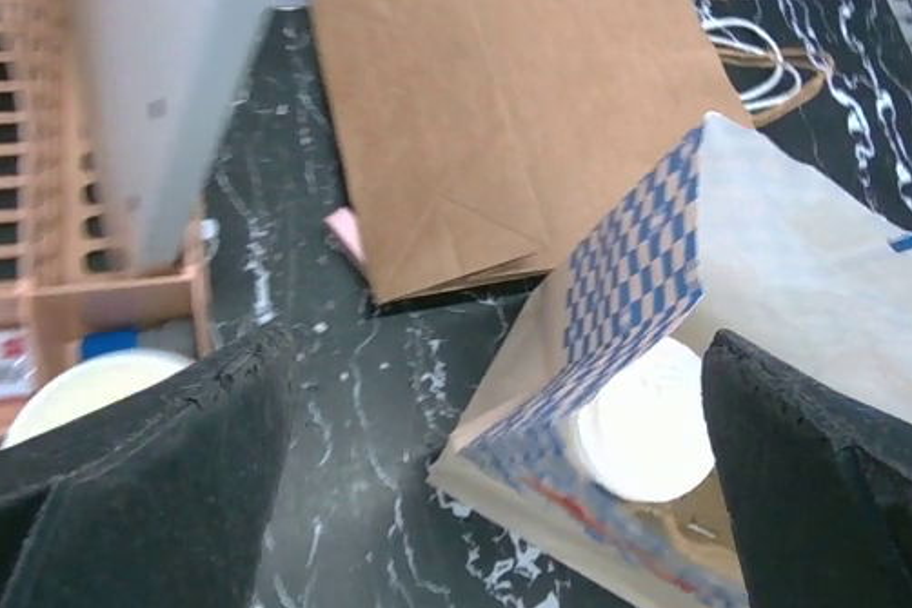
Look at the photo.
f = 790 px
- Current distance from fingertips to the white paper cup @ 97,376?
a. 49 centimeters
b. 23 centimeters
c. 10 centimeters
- b. 23 centimeters
